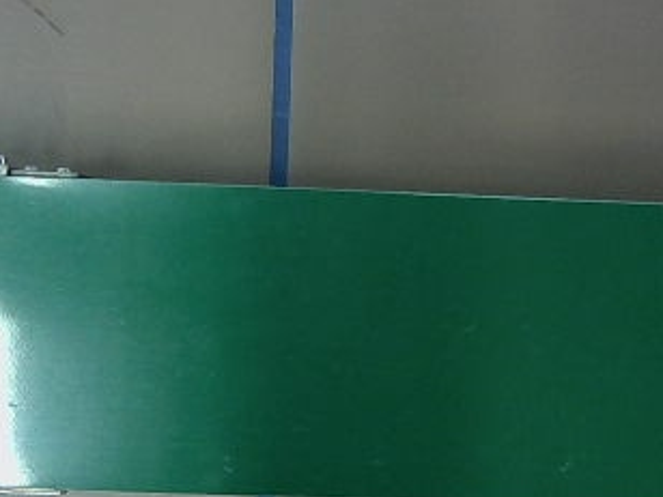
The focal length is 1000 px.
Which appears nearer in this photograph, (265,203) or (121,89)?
(265,203)

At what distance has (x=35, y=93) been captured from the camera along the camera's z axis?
1.773 ft

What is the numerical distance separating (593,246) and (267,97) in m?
0.191

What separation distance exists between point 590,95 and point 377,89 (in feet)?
0.397

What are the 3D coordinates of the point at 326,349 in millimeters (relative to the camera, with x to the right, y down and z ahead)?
(-3, 50, 489)

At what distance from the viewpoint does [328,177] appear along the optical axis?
1.828 feet

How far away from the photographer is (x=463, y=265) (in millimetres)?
496

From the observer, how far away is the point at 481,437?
49.6cm

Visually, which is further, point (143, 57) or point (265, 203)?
point (143, 57)

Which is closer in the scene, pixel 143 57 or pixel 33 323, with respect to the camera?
pixel 33 323

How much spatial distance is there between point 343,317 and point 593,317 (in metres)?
0.123

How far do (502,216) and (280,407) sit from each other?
0.144 m

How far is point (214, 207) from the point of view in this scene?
0.484 meters

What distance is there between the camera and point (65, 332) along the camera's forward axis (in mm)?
477

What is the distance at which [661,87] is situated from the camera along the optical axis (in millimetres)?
576

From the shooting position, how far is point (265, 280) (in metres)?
0.487

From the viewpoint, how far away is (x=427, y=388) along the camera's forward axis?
494mm

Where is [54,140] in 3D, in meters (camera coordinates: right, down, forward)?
(-0.153, -0.060, 0.542)

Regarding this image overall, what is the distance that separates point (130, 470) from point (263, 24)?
0.251 m

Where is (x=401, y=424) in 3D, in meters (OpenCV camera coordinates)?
(0.034, 0.087, 0.493)
